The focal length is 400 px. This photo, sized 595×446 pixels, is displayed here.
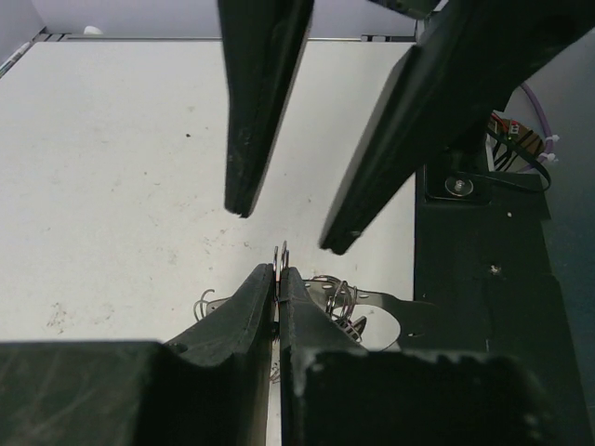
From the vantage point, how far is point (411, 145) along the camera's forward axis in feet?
0.31

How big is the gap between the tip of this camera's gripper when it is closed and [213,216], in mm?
329

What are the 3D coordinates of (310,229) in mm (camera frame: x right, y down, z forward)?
(14, 8, 442)

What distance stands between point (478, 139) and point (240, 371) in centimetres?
47.6

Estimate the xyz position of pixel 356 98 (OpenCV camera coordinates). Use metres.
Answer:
(0.084, -0.176, 0.573)

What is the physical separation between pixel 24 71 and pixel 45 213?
0.37m

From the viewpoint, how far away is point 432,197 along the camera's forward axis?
1.467ft

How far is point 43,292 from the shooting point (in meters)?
0.42

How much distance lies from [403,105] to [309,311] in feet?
0.17

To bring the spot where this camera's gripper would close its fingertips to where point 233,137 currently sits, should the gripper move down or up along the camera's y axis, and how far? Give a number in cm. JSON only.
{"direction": "up", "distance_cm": 4.1}

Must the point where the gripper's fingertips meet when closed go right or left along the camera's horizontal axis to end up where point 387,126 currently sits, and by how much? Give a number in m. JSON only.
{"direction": "right", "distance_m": 0.028}

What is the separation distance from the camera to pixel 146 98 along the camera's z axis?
0.62 meters

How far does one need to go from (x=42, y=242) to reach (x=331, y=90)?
42.9cm

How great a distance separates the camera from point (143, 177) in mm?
515

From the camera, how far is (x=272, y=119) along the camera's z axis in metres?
0.10

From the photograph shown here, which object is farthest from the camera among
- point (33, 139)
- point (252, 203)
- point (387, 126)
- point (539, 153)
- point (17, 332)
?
point (33, 139)

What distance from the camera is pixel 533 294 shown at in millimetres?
373

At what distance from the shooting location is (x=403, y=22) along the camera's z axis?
688 millimetres

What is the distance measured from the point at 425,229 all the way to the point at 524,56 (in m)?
0.36

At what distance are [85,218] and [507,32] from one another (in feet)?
1.65

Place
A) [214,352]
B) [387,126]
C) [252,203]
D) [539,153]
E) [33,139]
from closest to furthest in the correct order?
[214,352], [387,126], [252,203], [539,153], [33,139]

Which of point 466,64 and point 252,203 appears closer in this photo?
point 466,64

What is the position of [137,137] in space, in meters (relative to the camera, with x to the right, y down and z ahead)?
(-0.226, -0.120, 0.564)

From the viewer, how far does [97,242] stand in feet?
1.50

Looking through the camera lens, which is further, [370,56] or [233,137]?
[370,56]

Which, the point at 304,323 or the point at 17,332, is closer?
the point at 304,323

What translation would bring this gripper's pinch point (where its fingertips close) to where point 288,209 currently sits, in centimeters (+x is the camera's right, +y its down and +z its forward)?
(-0.3, -3.4, 31.2)
